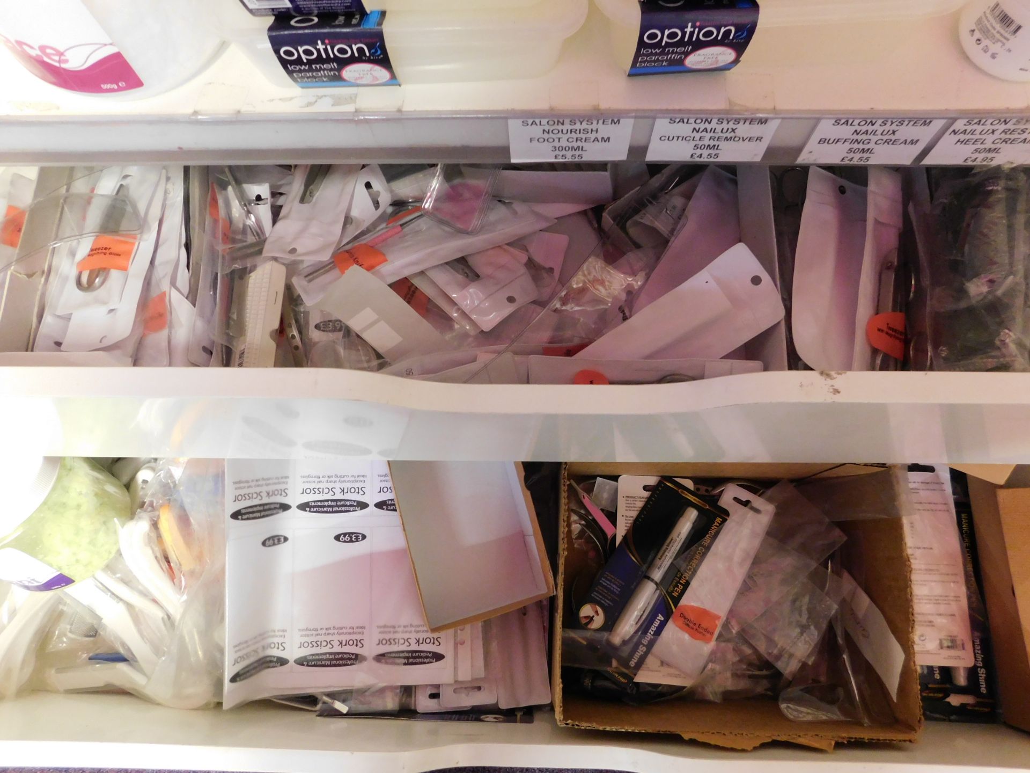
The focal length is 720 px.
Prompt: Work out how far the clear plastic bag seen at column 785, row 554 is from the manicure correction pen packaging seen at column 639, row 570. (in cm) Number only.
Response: 13.6

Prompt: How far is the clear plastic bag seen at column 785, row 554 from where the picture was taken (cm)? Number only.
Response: 65.0

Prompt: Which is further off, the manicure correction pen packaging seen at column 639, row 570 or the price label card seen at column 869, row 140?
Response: manicure correction pen packaging

